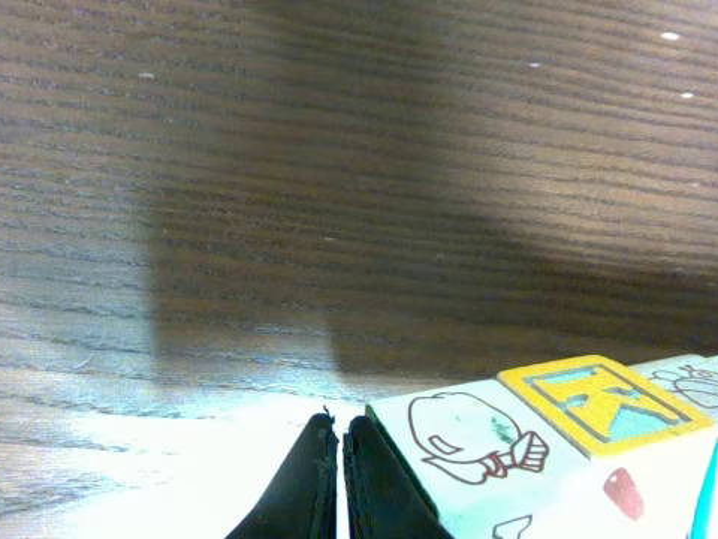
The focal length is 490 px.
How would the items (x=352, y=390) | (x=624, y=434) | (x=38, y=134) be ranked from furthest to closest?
(x=352, y=390) > (x=38, y=134) > (x=624, y=434)

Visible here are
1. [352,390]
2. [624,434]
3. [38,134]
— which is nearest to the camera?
[624,434]

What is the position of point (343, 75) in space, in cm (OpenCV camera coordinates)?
(-0.4, -4.9, 12.3)

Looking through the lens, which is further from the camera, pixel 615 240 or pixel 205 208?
pixel 615 240

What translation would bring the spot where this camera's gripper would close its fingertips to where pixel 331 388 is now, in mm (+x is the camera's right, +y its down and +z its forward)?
(-3, -2, 36)

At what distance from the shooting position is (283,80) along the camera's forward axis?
0.120 meters

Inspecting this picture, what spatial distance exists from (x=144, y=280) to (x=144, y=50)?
5.5 centimetres

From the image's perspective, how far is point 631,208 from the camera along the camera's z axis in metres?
0.146

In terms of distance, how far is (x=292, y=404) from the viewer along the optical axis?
129 millimetres

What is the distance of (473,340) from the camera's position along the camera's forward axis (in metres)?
0.139

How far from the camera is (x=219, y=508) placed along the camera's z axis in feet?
0.419

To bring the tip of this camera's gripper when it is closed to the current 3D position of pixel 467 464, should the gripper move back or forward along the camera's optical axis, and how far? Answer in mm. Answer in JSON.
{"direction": "back", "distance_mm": 17}

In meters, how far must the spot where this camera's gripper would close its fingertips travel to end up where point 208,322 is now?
0.048

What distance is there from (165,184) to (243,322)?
1.54 inches

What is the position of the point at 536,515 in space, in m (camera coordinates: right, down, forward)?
(0.027, 0.038, 0.075)

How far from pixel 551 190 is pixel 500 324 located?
0.041 m

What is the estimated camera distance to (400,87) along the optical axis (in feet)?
0.416

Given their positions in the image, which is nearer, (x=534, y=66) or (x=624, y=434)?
(x=624, y=434)

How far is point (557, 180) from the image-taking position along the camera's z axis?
0.459 feet

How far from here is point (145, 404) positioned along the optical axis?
4.75 inches

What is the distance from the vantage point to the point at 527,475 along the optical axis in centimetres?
7.5

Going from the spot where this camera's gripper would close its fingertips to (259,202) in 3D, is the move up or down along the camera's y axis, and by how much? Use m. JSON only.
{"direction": "up", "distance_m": 0.051}

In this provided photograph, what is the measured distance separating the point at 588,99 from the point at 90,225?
13.7cm

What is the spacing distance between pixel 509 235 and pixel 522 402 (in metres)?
0.057

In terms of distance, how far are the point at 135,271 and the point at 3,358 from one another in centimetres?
3.7

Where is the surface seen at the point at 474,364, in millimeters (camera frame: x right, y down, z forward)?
(33, 27, 140)
